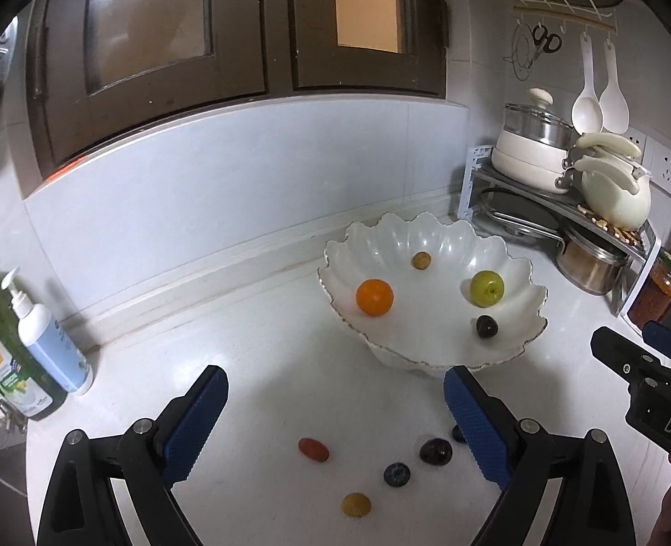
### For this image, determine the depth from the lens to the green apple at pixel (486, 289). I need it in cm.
31.7 cm

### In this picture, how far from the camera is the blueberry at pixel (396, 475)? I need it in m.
0.180 m

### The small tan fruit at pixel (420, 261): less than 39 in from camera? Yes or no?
yes

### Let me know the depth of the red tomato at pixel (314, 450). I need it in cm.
20.3 cm

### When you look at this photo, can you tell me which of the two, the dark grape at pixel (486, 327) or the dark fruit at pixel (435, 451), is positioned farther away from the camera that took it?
the dark grape

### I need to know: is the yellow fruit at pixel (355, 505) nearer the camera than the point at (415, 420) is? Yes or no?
yes

